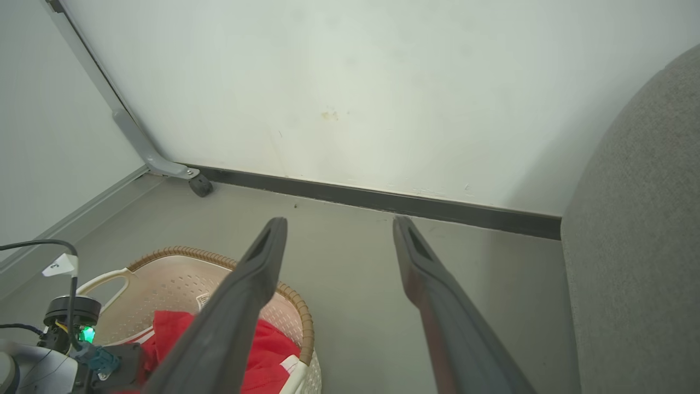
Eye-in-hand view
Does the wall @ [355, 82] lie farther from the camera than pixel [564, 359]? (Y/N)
Y
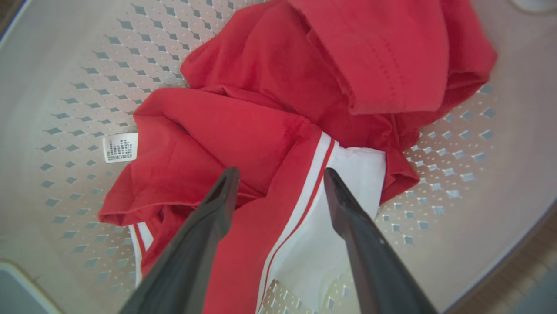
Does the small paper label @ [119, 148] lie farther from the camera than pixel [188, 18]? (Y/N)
Y
